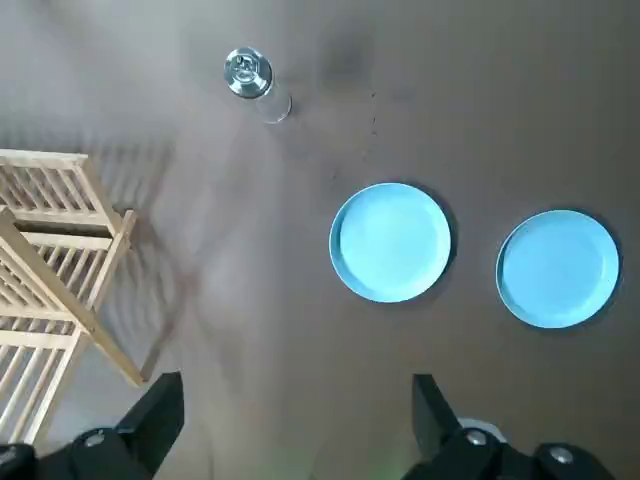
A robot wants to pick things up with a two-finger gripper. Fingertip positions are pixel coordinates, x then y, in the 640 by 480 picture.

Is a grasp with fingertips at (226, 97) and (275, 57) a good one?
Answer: Yes

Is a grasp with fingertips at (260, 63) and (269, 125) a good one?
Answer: No

